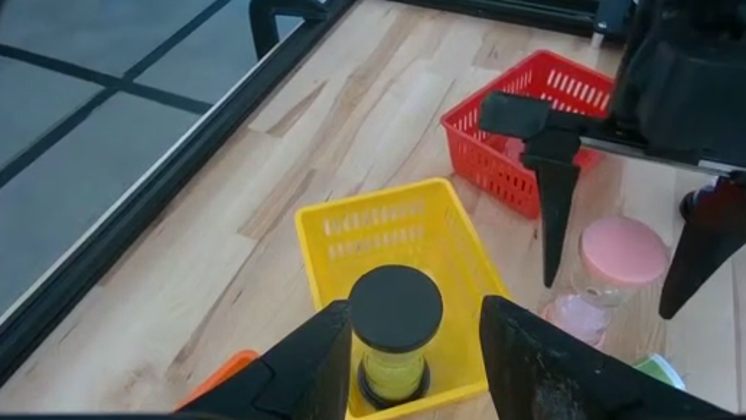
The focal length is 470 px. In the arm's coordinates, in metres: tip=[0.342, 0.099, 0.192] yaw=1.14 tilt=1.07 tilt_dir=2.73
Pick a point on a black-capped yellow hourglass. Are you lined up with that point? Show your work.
Black-capped yellow hourglass: at (397, 334)
Where the gripper would land, going straight down: below the image
Offset right in the image ≈ -0.005 m
Offset up in the image ≈ 0.052 m
Image right, in the arm's axes = (cos(yaw), sin(yaw)) = (cos(1.14), sin(1.14)) = (0.418, 0.909)
Image up, in the arm's axes = (-sin(yaw), cos(yaw)) = (-0.909, 0.418)
Move = offset right × image right + offset up × image up = -0.005 × (0.418, 0.909) + 0.052 × (-0.909, 0.418) = (-0.049, 0.017) m
New position = tip + move = (0.342, 0.099) + (-0.049, 0.017) = (0.293, 0.116) m
Distance to move = √((-0.049)² + 0.017²) = 0.052 m
Lined up (within 0.02 m)? 0.052 ≥ 0.02, so no
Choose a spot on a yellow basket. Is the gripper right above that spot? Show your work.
Yellow basket: at (332, 233)
Where the gripper would land, going straight down: below the image
Offset right in the image ≈ -0.050 m
Offset up in the image ≈ 0.169 m
Image right, in the arm's axes = (cos(yaw), sin(yaw)) = (cos(1.14), sin(1.14)) = (0.418, 0.909)
Image up, in the arm's axes = (-sin(yaw), cos(yaw)) = (-0.909, 0.418)
Move = offset right × image right + offset up × image up = -0.050 × (0.418, 0.909) + 0.169 × (-0.909, 0.418) = (-0.175, 0.025) m
New position = tip + move = (0.342, 0.099) + (-0.175, 0.025) = (0.167, 0.124) m
Distance to move = √((-0.175)² + 0.025²) = 0.177 m
Lined up (within 0.02 m)? 0.177 ≥ 0.02, so no
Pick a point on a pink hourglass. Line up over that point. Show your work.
Pink hourglass: at (611, 274)
Where the gripper would land, going straight down: below the image
Offset right in the image ≈ 0.106 m
Offset up in the image ≈ 0.087 m
Image right, in the arm's axes = (cos(yaw), sin(yaw)) = (cos(1.14), sin(1.14)) = (0.418, 0.909)
Image up, in the arm's axes = (-sin(yaw), cos(yaw)) = (-0.909, 0.418)
Move = offset right × image right + offset up × image up = 0.106 × (0.418, 0.909) + 0.087 × (-0.909, 0.418) = (-0.035, 0.133) m
New position = tip + move = (0.342, 0.099) + (-0.035, 0.133) = (0.307, 0.232) m
Distance to move = √((-0.035)² + 0.133²) = 0.138 m
Lined up to begin with (within 0.02 m)? 0.138 ≥ 0.02, so no
